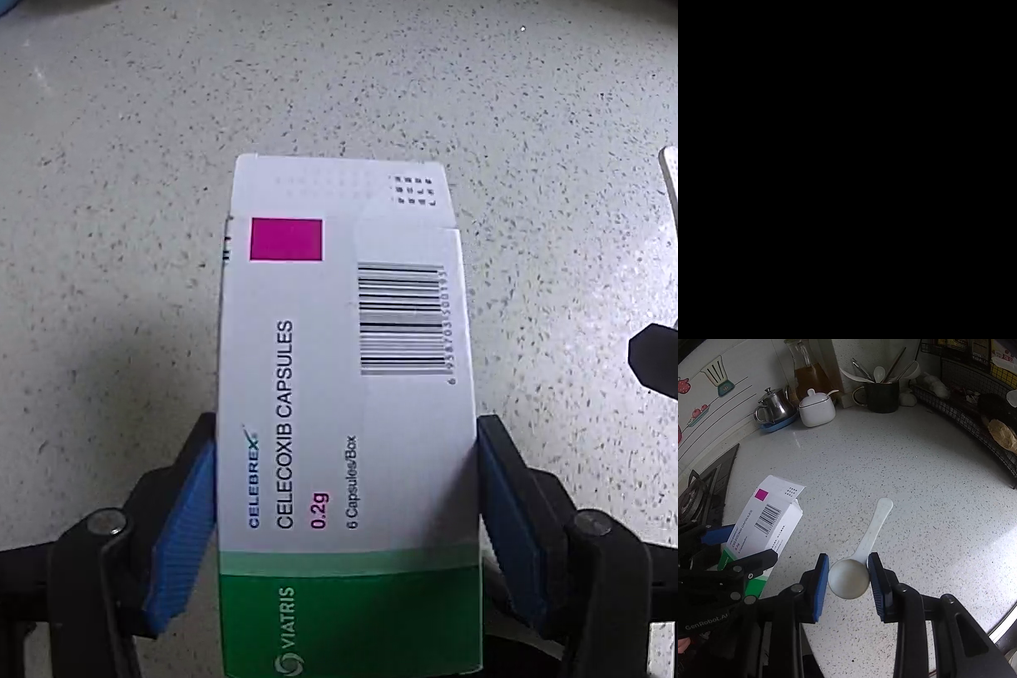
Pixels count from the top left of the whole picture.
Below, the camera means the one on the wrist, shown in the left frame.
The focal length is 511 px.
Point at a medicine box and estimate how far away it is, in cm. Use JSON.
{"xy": [348, 423], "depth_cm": 10.1}
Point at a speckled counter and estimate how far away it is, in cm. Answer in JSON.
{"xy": [356, 48], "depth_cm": 26.4}
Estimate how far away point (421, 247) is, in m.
0.117
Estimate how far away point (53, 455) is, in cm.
17.0
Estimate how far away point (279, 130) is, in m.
0.237
